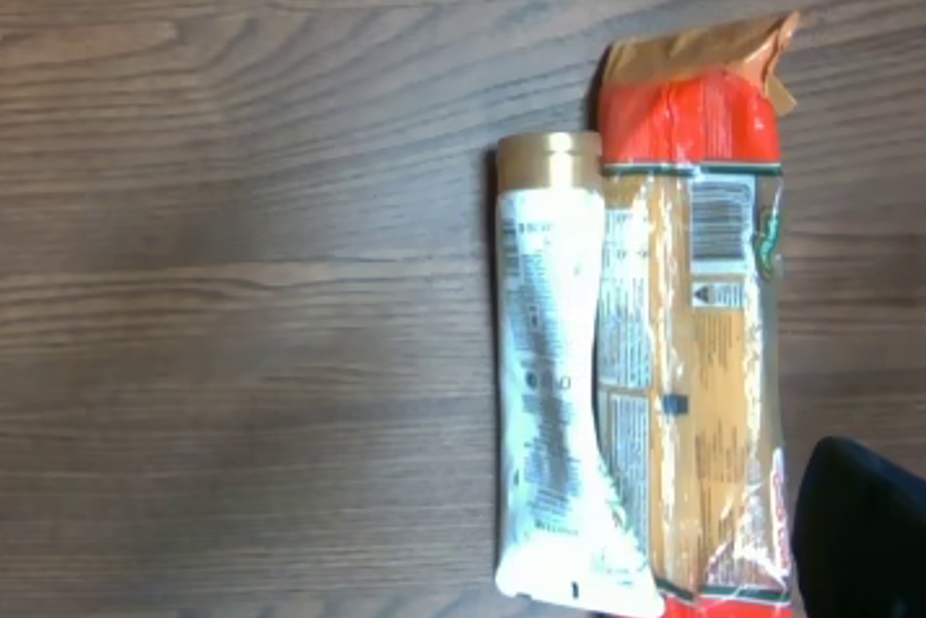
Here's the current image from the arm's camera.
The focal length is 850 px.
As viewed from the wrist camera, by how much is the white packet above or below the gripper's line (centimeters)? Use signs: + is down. +23.1
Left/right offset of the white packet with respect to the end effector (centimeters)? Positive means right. +10.2
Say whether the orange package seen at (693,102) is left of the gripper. Nope
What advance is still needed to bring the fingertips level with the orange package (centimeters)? 27.7
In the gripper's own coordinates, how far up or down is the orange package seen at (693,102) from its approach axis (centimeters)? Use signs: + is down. +5.7
